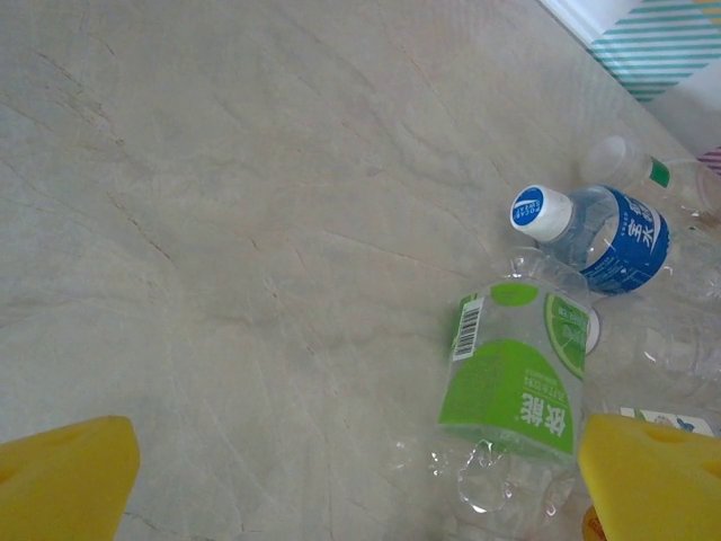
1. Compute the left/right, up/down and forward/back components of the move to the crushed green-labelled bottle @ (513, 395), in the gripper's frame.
right: 70 mm, down: 62 mm, forward: 83 mm
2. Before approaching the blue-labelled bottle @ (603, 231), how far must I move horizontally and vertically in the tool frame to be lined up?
right: 147 mm, down: 20 mm
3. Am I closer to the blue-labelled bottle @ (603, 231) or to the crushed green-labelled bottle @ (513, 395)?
crushed green-labelled bottle
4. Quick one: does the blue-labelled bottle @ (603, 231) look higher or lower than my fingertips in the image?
higher
